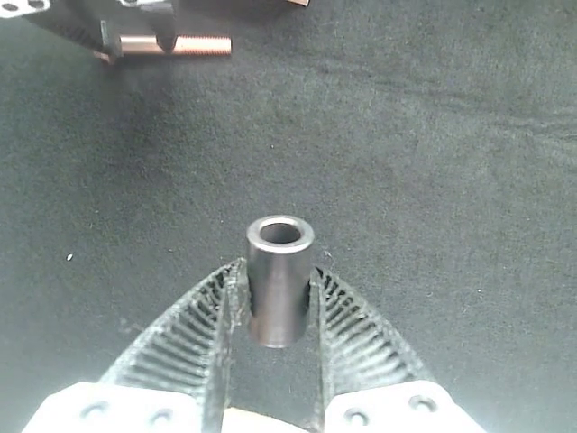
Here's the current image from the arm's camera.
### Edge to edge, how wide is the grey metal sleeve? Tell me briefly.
A grasp on the grey metal sleeve requires a jaw opening of about 2 cm.

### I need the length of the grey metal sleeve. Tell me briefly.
At full length, the grey metal sleeve measures close to 4 cm.

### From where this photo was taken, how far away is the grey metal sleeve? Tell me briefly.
The distance from the camera to the grey metal sleeve is 12 cm.

